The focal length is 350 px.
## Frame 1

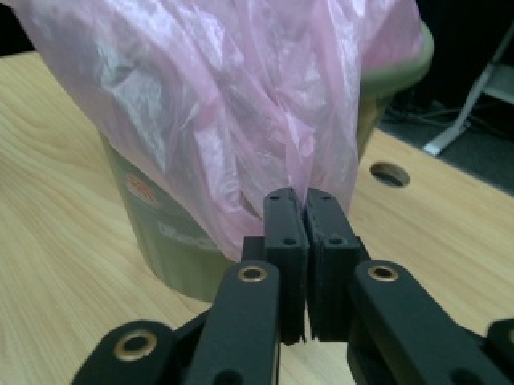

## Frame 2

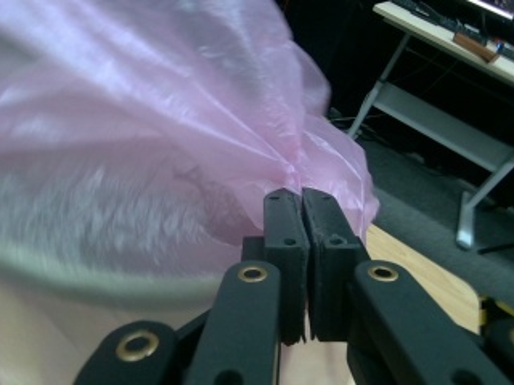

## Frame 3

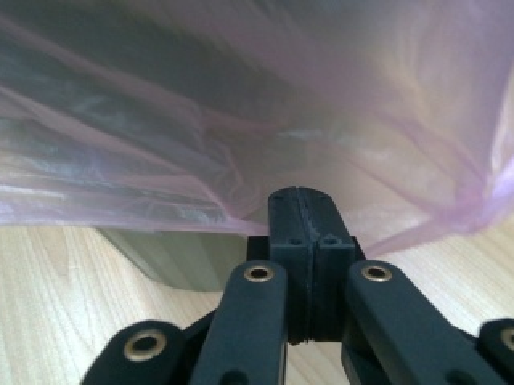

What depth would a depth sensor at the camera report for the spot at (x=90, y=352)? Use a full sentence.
By my estimate, the spot at (x=90, y=352) is 18.8 cm from the camera.
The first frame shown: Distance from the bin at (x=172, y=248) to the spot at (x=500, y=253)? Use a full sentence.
In the real scene, the spot at (x=500, y=253) and the bin at (x=172, y=248) are separated by 32.4 cm, point to point.
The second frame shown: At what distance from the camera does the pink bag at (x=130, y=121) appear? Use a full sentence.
The estimated depth of the pink bag at (x=130, y=121) from the camera is 18.4 cm.
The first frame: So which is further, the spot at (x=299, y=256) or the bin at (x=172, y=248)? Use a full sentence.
Of the spot at (x=299, y=256) and the bin at (x=172, y=248), the more distant from the viewpoint is the bin at (x=172, y=248).
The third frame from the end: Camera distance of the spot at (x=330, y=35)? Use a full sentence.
Relative to the camera, the spot at (x=330, y=35) sits at a depth of 11.9 cm.
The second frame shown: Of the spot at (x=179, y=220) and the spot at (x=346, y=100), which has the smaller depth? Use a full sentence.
Weighing the spot at (x=179, y=220) against the spot at (x=346, y=100) for camera distance, the nearer is the spot at (x=179, y=220).
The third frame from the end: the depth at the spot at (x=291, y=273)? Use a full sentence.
Looking through the camera, the spot at (x=291, y=273) is about 7.8 cm away.
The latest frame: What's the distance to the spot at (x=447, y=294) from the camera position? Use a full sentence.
The spot at (x=447, y=294) has a depth from the camera of 19.3 cm.
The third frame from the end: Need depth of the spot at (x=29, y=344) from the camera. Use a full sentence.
Measured from the camera, the spot at (x=29, y=344) is 23.8 cm away.
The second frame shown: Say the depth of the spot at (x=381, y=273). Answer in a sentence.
The camera's distance to the spot at (x=381, y=273) comes out to 7.1 cm.
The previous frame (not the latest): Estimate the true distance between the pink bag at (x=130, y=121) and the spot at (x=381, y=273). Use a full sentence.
The distance of the pink bag at (x=130, y=121) from the spot at (x=381, y=273) is about 15.5 cm.
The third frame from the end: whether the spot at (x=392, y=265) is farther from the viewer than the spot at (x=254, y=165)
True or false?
false
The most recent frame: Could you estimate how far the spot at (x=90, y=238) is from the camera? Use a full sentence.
Relative to the camera, the spot at (x=90, y=238) sits at a depth of 23.3 cm.
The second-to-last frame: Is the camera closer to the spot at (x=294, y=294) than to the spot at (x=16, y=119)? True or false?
true
